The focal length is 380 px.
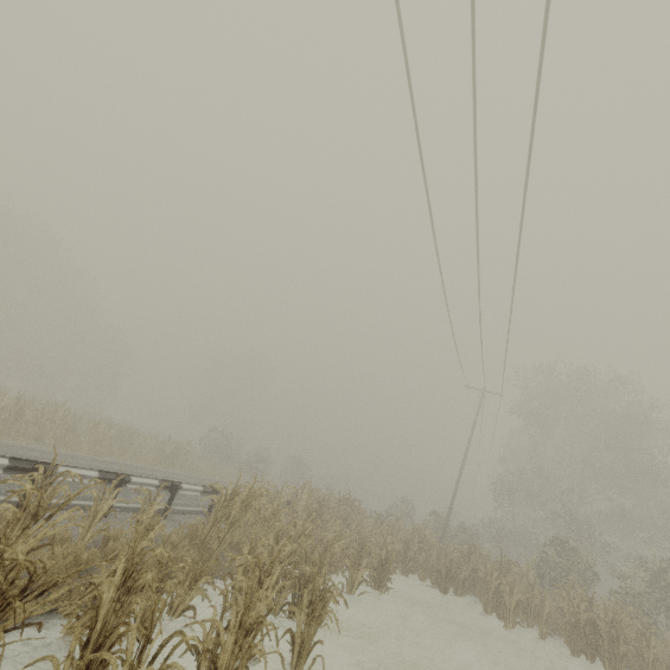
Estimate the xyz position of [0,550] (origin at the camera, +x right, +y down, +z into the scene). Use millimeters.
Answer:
(-2928, 1889, 3397)

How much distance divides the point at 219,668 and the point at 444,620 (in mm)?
10688

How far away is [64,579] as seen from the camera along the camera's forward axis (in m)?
3.53

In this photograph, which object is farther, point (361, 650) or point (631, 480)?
point (631, 480)

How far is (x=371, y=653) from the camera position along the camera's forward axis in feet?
27.9

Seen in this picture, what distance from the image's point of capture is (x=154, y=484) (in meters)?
10.5

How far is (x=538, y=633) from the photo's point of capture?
12327mm

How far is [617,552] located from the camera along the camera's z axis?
2642cm

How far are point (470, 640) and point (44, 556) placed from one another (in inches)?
446

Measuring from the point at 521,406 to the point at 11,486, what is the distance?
1356 inches

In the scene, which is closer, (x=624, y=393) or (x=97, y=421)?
(x=97, y=421)

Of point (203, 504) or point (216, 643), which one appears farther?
point (203, 504)

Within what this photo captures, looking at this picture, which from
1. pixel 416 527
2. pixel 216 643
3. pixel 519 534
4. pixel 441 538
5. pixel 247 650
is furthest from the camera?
pixel 519 534

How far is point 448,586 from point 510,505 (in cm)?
1795

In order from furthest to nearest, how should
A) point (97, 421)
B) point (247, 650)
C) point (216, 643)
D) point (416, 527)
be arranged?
point (97, 421) > point (416, 527) > point (216, 643) > point (247, 650)

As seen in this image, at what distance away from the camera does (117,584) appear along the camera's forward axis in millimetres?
4483

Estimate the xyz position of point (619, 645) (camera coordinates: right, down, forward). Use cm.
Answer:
(791, 863, 1077)
